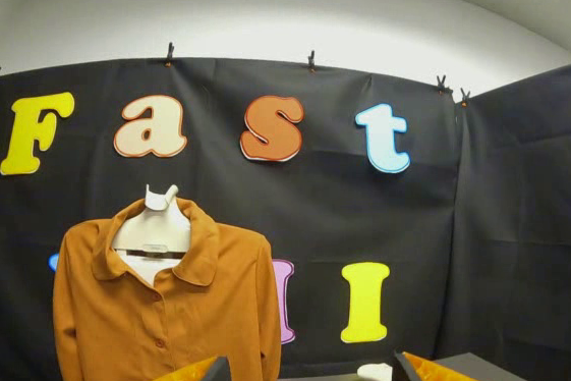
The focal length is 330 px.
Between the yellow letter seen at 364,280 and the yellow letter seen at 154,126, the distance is 87.3 cm.
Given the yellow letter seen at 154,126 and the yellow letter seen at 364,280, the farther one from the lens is the yellow letter seen at 364,280.
